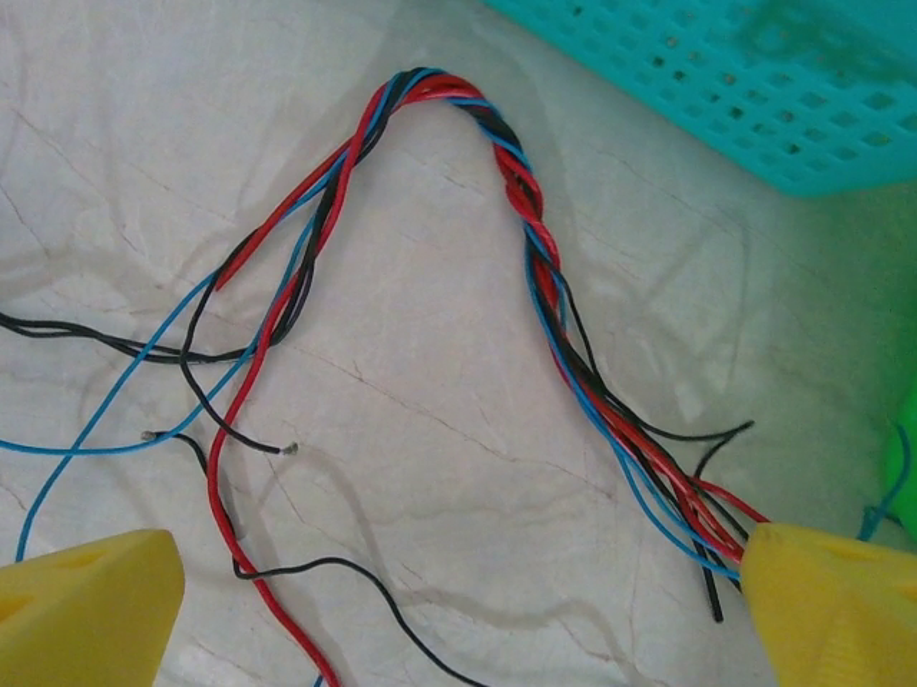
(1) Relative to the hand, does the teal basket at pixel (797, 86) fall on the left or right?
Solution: Right, as far as I can tell.
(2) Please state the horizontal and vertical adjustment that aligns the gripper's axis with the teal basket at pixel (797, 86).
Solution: The gripper should go 9.3 centimetres right and 6.9 centimetres up.
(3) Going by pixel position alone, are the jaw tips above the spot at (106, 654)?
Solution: Yes.
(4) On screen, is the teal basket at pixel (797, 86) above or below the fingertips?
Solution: The teal basket at pixel (797, 86) appears above the fingertips in the photo.
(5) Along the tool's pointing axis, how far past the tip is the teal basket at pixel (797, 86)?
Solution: Something like 10.1 centimetres.
